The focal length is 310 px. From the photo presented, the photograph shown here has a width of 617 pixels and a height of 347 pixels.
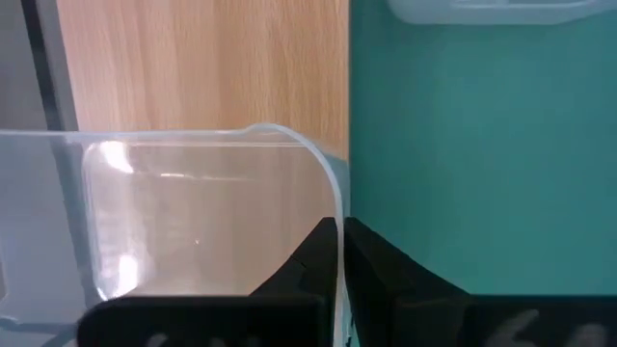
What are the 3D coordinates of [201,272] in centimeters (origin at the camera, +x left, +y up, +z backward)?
(7.1, -6.2, -20.3)

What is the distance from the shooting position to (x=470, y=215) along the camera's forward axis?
0.759 feet

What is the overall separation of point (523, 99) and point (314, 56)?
0.143 m

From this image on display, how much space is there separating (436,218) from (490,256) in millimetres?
50

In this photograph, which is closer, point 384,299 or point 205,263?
point 384,299

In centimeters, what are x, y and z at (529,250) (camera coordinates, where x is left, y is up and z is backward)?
(-16.1, -5.4, -22.8)

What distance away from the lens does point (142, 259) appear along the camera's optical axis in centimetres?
20.9

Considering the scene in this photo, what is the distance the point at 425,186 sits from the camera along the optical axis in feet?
0.767

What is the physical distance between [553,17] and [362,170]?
15.4 cm

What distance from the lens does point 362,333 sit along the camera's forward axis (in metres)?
0.080

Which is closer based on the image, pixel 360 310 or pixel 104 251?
pixel 360 310

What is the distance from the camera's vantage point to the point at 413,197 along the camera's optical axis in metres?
0.238

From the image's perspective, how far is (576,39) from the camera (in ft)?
0.632

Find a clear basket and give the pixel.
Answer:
(194,222)

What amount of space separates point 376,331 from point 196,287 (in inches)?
6.55

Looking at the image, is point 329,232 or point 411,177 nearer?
point 329,232

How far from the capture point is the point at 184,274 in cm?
20.5

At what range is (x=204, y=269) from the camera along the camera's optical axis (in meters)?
0.202
